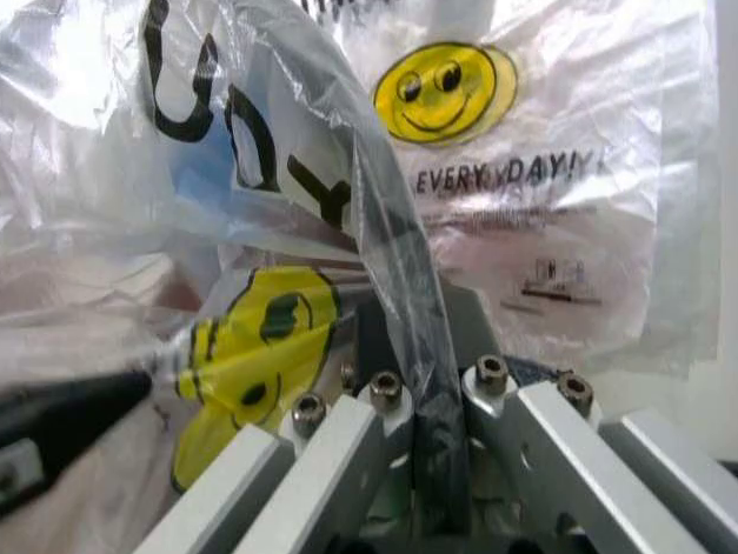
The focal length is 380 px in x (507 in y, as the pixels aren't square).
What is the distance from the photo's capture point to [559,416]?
0.239ft

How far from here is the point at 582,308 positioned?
0.284m

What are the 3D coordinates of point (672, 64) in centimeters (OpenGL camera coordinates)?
(18.4, 9.7, -23.2)

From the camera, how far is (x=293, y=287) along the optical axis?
131mm

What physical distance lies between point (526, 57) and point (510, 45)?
0.047 ft

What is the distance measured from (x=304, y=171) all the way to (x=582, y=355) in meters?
0.259

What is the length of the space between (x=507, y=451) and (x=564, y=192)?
0.783 feet

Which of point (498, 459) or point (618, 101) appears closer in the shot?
point (498, 459)

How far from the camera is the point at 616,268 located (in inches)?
10.45

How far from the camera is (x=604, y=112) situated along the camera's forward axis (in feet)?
0.843

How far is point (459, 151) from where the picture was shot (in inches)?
12.78

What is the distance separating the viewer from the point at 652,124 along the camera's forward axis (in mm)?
242

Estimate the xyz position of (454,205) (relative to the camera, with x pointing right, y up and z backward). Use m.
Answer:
(0.075, 0.047, -0.336)

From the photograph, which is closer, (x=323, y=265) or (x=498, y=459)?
(x=498, y=459)

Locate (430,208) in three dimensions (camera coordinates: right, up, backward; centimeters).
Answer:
(5.6, 4.6, -34.9)

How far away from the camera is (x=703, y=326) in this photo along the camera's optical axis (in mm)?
248

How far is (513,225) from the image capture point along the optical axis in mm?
309

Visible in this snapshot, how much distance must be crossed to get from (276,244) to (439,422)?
7.6 cm

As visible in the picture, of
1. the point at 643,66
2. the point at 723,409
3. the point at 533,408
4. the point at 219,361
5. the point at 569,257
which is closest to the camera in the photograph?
the point at 533,408

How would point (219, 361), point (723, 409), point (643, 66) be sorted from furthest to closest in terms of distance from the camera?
point (723, 409) → point (643, 66) → point (219, 361)

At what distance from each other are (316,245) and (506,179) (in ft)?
0.726

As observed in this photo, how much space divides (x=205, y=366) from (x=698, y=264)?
0.947ft

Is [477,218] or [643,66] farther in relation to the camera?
[477,218]
